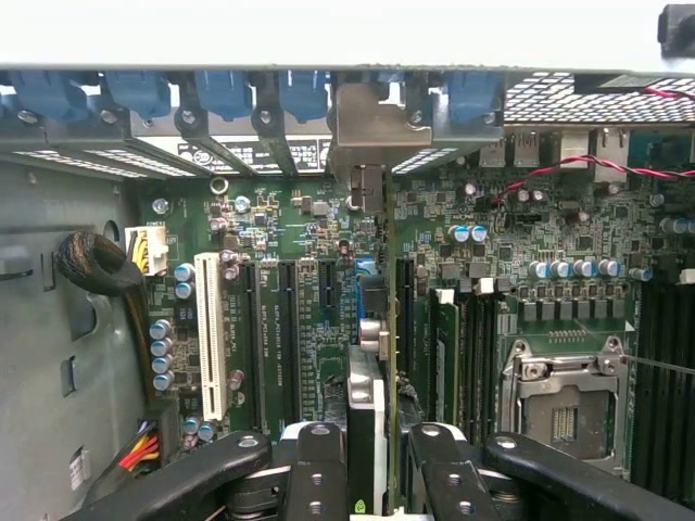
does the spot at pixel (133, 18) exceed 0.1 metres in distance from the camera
No.
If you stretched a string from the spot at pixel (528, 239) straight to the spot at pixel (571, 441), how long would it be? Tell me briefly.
Straight line: 0.125 metres.
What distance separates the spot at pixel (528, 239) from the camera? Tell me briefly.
Roughly 0.240 metres.
